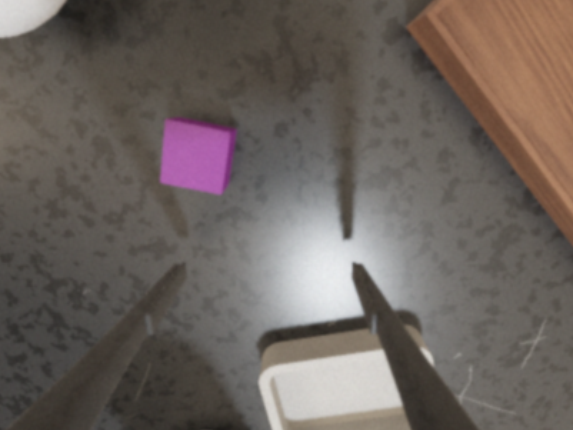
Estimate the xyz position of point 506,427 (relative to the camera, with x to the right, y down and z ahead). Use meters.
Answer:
(0.137, 0.130, 0.199)

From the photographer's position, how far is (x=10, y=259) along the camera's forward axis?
0.543 ft

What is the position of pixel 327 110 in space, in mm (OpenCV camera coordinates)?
(19, -47, 133)

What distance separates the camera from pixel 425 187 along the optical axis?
0.144 m

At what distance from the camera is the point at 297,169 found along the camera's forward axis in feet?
0.469

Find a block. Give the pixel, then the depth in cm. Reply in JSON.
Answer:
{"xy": [197, 155], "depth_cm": 12.7}

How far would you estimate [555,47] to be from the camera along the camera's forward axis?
0.387ft

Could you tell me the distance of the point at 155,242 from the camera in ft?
0.522

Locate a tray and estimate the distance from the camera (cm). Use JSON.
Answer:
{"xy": [333, 395], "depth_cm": 18.9}

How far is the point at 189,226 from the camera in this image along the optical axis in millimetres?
155

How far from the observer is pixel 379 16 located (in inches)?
4.67

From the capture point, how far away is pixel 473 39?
11.8cm
